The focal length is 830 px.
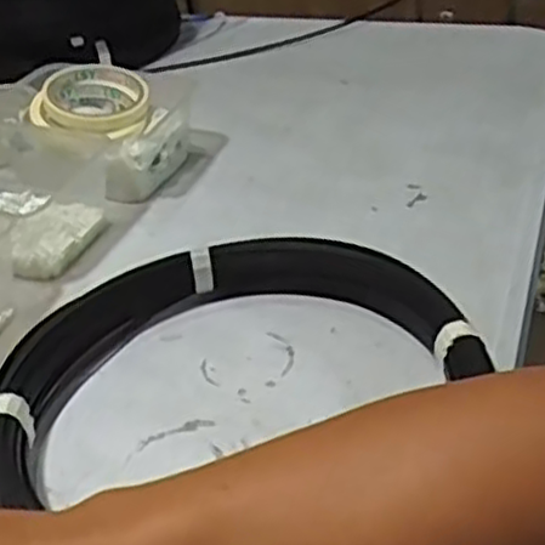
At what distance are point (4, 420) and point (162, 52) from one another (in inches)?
27.20

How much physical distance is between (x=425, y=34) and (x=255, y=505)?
756mm

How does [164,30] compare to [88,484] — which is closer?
[88,484]

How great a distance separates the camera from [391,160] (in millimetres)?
729

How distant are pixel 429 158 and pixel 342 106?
0.439 feet

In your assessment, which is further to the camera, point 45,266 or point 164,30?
point 164,30

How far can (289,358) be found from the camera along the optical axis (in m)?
0.536

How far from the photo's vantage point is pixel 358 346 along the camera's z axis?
21.15 inches

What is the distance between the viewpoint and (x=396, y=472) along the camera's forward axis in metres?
0.332

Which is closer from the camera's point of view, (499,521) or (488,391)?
(499,521)

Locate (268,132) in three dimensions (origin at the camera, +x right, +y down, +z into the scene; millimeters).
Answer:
(-3, -136, 807)

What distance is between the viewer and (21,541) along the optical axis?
1.078ft

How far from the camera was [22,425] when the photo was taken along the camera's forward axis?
48.6cm

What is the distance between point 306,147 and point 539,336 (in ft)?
3.207

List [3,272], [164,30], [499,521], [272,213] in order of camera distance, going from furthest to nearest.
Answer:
[164,30], [272,213], [3,272], [499,521]

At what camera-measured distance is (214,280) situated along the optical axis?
0.581 metres

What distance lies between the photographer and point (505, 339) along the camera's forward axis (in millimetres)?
534

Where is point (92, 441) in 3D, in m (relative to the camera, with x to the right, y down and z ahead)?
(-0.105, 0.099, 0.498)

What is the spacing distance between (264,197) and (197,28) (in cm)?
41.3

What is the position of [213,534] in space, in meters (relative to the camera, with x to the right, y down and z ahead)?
(-0.023, 0.101, 0.326)

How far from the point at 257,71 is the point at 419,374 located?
1.647 ft

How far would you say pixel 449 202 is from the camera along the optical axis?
66.1 centimetres

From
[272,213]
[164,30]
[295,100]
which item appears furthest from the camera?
[164,30]
